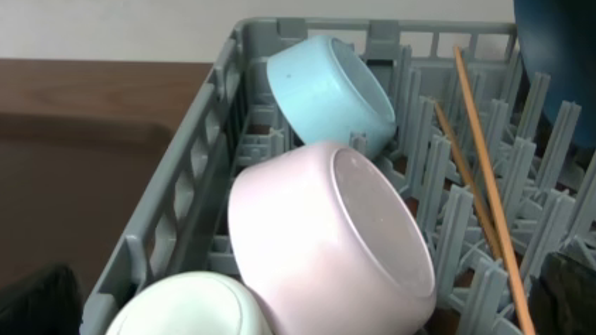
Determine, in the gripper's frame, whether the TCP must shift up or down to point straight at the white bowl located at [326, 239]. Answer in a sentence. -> To aim directly at the white bowl located at [326, 239], the end effector must shift, in its own frame, down.
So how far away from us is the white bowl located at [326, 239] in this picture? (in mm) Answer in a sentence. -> Seen from the camera, the white bowl located at [326, 239] lies at a depth of 185 mm.
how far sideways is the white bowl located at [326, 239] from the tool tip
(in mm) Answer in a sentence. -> The TCP must translate sideways to align with the white bowl located at [326, 239], by 11 mm to the right.
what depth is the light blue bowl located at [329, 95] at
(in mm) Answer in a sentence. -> The distance between the lens and the light blue bowl located at [329, 95] is 322 mm.
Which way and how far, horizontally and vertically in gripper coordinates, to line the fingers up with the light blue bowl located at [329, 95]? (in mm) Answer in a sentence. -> Aligning the claw with the light blue bowl located at [329, 95] in the gripper frame takes 20 mm to the right and 41 mm down.
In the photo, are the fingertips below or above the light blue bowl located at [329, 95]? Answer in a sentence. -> The fingertips appear below the light blue bowl located at [329, 95] in the photo.
